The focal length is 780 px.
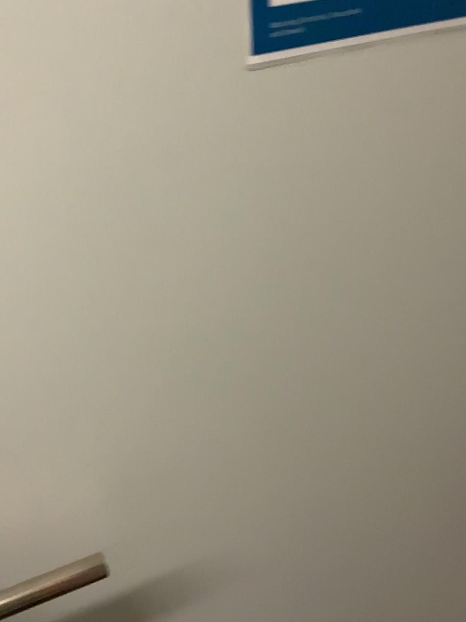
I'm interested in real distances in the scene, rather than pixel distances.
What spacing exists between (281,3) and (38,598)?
496 millimetres

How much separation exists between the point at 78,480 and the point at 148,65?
319 mm

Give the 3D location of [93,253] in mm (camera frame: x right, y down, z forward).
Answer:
(-97, -40, 537)

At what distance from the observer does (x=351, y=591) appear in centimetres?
85

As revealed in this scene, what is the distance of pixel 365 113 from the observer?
0.60 m

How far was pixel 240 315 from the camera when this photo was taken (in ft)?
2.05

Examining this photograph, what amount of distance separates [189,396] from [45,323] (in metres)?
0.15

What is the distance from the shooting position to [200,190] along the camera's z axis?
561 millimetres

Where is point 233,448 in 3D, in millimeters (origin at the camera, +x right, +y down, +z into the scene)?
(0, 117, 678)

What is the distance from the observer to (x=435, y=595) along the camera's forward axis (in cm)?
94

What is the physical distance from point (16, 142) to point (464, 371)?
0.51 m

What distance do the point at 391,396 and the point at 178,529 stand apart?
23 cm

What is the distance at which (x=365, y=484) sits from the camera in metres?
0.79

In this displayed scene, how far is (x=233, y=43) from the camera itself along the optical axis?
1.72ft

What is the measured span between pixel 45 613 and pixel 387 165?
1.51ft

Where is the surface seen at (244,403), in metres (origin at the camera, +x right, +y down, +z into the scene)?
(0.01, 0.08, 0.66)

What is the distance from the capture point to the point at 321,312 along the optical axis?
66 cm

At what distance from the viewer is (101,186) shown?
0.52 metres
